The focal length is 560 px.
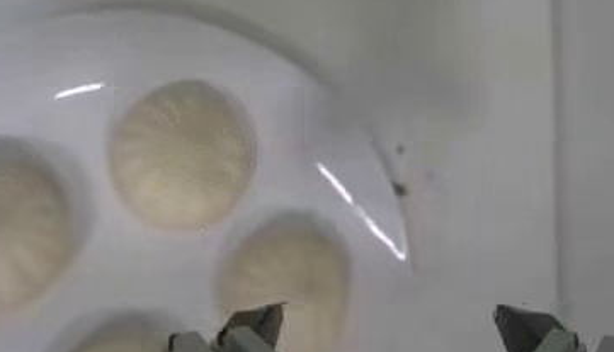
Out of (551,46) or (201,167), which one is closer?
(201,167)

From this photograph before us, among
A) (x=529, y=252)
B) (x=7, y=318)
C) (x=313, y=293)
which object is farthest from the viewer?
(x=529, y=252)

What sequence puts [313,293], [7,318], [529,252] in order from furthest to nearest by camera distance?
[529,252], [313,293], [7,318]

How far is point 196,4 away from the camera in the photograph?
1.196 ft

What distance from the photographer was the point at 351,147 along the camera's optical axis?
1.192 ft

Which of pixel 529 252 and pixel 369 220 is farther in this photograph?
pixel 529 252

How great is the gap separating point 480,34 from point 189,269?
276 millimetres

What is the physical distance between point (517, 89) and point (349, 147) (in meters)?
0.159

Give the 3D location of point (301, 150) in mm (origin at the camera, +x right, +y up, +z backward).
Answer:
(-2, 16, -359)

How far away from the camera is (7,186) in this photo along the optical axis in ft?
1.016

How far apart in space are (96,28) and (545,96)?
1.071 ft

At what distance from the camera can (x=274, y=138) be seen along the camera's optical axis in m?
0.356

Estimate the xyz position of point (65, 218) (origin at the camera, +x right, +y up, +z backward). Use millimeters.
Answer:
(-131, -23, -319)

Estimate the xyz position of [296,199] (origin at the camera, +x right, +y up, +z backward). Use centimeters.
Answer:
(-0.5, -1.5, -35.6)

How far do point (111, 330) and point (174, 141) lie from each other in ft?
0.366

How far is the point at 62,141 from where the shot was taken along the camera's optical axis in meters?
0.322

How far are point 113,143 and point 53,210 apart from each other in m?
0.048

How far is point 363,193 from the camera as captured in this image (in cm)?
36.4

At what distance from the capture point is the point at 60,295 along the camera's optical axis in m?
0.313

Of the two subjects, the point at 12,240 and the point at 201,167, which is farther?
the point at 201,167

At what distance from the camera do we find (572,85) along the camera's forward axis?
43.9 cm

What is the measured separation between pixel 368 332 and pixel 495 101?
7.88 inches

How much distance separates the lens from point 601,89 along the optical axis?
1.455ft
